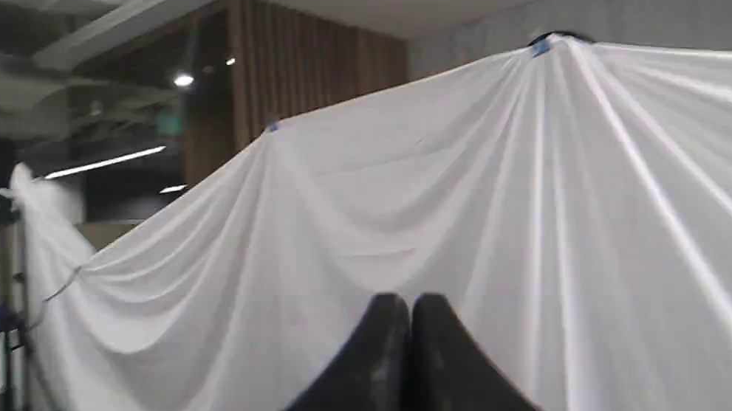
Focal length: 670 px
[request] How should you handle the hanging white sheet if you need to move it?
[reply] Pinch a fold gently and move it slowly so it doesn't tear or pull loose.
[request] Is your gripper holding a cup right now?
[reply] No, it isn't.
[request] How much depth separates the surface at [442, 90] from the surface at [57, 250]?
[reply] The surface at [57, 250] sits 1.13 metres further back.
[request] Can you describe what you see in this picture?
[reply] A large white sheet hangs in draped folds across an indoor space, with ceiling lights and wooden slats visible behind it and a dark gripper at the bottom edge.
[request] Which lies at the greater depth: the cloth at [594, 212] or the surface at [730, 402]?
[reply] I'd go with the cloth at [594, 212].
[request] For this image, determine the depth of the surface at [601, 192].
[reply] Its depth is about 1.49 metres.
